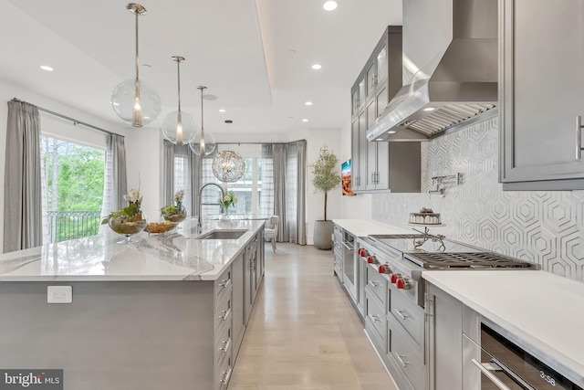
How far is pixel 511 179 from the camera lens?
47.0 inches

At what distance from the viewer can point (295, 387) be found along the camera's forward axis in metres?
2.06

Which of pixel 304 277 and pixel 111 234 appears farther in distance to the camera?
pixel 304 277

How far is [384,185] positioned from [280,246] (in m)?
4.86

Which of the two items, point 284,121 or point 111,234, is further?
point 284,121

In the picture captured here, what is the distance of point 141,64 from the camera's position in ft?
10.8

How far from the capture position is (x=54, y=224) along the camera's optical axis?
18.7 feet

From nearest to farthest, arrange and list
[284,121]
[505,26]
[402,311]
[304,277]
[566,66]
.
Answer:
[566,66], [505,26], [402,311], [304,277], [284,121]

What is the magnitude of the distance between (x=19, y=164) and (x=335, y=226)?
15.9 feet

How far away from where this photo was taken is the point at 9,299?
60.6 inches

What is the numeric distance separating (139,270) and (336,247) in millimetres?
3387

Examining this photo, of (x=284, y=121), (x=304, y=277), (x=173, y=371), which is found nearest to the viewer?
(x=173, y=371)

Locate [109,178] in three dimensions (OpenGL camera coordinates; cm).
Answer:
(-421, 38, -686)

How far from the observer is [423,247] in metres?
2.18

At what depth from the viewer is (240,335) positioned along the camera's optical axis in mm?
2527

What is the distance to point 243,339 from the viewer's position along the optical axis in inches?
107

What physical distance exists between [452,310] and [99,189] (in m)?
7.46

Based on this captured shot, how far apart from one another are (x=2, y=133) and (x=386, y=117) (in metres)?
5.32

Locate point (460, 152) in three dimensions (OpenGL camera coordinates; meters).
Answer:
(1.34, 0.34, -2.37)

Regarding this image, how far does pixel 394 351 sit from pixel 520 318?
1.27 metres

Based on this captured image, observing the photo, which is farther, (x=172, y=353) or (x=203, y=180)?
(x=203, y=180)

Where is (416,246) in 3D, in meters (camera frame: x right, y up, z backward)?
(0.91, -0.37, -2.18)

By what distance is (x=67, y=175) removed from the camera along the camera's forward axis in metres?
5.98
